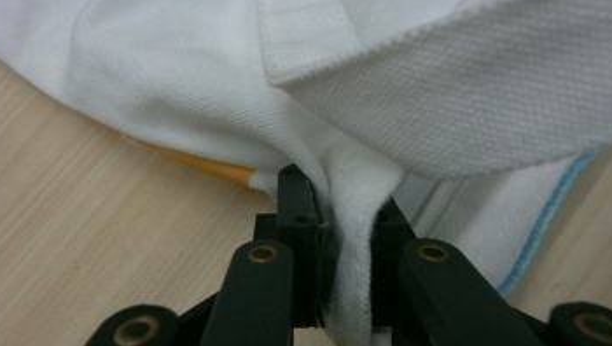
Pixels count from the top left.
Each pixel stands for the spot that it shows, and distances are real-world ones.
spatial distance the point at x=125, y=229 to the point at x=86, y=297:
2.7 cm.
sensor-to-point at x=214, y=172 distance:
13.2 cm.
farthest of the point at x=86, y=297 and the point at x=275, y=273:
The point at x=86, y=297.
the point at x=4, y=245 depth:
15.1 cm.
